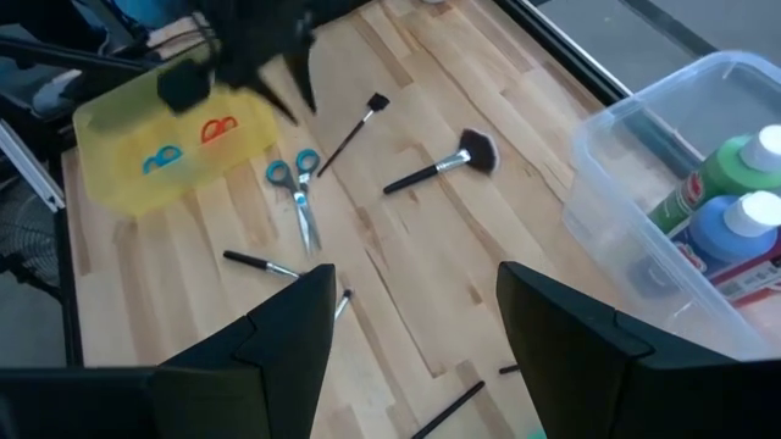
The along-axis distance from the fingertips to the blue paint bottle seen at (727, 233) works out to 16.8 cm.
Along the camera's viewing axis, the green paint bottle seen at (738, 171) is 30.9 cm out.
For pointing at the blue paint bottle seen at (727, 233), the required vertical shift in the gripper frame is down.
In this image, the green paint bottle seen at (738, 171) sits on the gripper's right.
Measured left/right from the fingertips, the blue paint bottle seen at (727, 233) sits 23.6 cm to the right.
